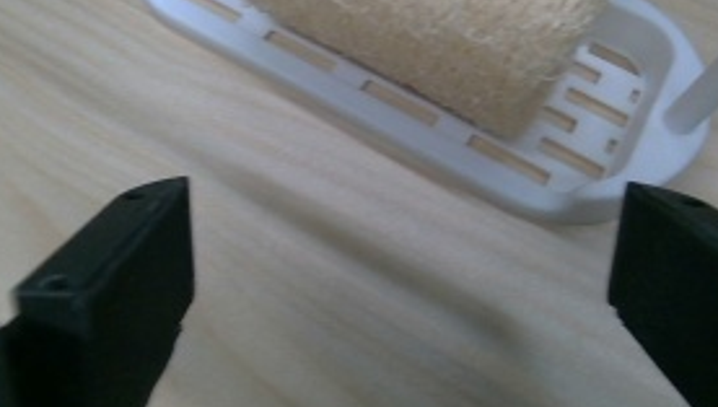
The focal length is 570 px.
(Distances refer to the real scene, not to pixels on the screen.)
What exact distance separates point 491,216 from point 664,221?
0.191 ft

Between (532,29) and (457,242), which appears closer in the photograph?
(532,29)

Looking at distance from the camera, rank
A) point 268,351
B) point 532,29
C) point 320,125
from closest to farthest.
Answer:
point 532,29 < point 268,351 < point 320,125

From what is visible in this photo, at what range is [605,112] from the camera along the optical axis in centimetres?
15.0

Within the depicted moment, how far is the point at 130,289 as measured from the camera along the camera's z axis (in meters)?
0.069

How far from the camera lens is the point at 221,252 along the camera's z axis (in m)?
0.135

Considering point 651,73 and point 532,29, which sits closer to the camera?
point 532,29

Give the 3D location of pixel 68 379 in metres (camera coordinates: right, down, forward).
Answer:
(-0.031, 0.019, 0.061)

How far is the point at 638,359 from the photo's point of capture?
0.424 feet

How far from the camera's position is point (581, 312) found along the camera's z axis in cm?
13.2

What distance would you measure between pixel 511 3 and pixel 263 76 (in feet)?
0.238

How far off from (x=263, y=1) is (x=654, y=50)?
4.05 inches

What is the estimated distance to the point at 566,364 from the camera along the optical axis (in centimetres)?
12.8

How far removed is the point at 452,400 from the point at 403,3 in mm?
85

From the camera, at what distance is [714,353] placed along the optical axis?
74 millimetres

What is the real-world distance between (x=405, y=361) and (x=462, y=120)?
2.45 inches

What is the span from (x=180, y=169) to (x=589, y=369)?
0.353 ft

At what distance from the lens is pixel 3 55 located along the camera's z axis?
153 mm

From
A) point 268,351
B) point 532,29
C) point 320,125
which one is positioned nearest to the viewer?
point 532,29

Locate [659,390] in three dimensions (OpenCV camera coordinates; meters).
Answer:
(0.066, 0.041, 0.127)

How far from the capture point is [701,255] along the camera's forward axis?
2.97 inches

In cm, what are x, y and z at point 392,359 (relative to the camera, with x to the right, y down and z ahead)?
(0.7, 3.4, 12.8)

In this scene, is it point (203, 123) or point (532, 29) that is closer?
point (532, 29)
